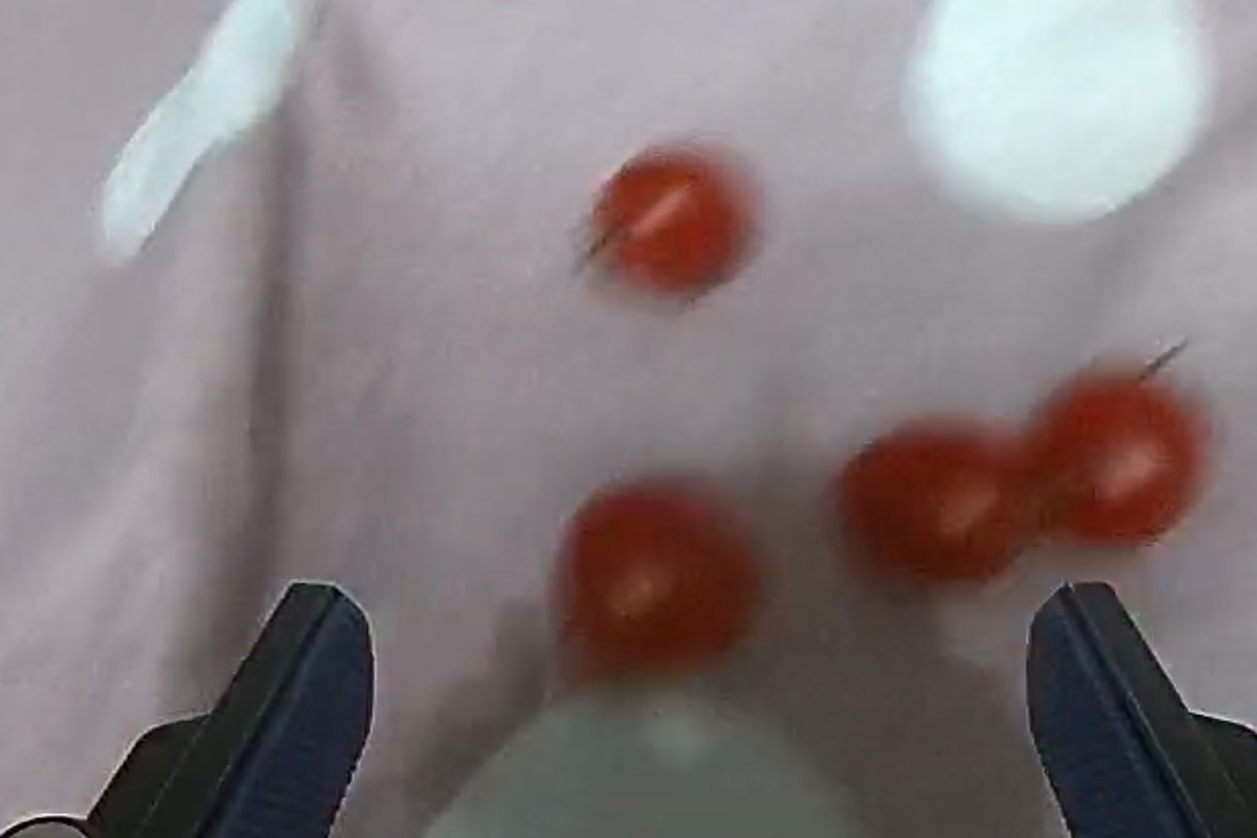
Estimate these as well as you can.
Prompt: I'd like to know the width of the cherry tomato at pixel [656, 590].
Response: 1.2 inches

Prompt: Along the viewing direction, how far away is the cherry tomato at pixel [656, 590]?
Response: 6.8 inches, roughly.

